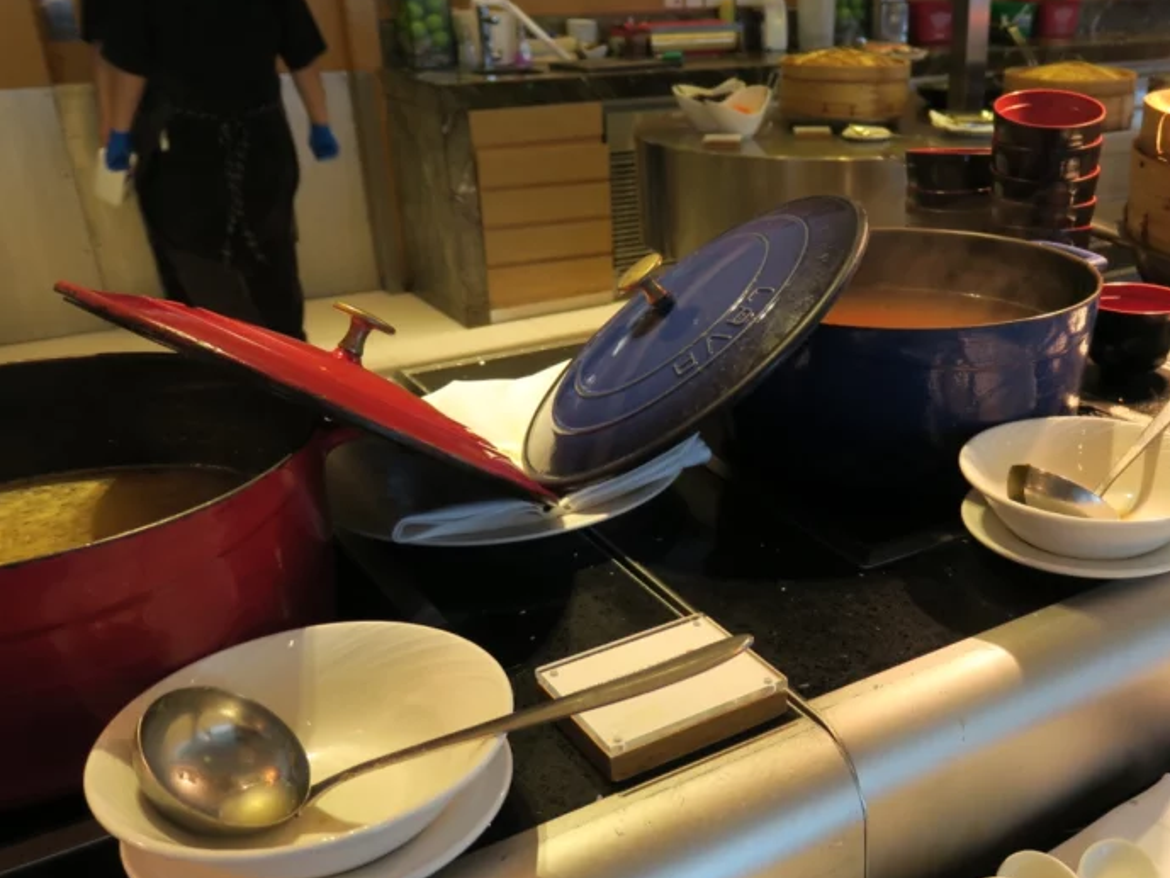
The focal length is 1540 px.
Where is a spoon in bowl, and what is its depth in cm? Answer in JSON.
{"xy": [269, 761], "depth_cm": 72.1}
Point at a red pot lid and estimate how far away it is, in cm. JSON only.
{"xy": [309, 377], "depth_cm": 76.3}
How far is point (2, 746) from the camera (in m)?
0.736
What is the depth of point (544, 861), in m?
0.736
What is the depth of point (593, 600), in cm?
94.2
